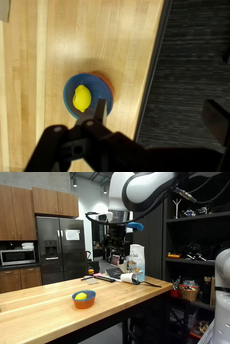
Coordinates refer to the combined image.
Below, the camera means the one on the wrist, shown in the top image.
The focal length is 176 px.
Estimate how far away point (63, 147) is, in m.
0.10
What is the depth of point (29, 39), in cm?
45.3
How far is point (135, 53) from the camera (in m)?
0.39
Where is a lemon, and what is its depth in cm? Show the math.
Pixel: (82, 98)
Edges: (78, 110), (85, 87)
Apparent span = √((85 − 78)² + (110 − 87)²) = 24 px
Physical span ≈ 5.6 cm
Distance = focal length × physical span ÷ apparent span = 176 × 5.6 ÷ 24 = 41.1 cm
